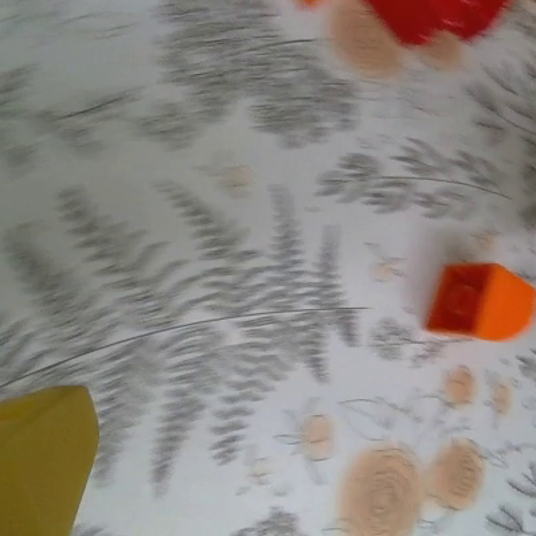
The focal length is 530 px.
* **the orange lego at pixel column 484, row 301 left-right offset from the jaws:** right 5.9 centimeters
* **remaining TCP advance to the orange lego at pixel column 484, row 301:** 10.2 centimeters
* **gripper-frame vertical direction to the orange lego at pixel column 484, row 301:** down
